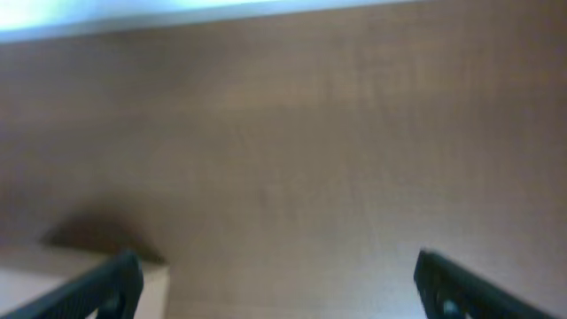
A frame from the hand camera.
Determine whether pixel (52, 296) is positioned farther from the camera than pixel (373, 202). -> No
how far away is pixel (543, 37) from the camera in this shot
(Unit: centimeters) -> Approx. 35.2 centimetres
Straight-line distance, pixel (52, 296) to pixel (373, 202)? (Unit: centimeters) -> Approx. 32.0 centimetres
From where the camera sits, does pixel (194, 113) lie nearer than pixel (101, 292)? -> No
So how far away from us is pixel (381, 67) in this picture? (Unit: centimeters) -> Approx. 36.9 centimetres
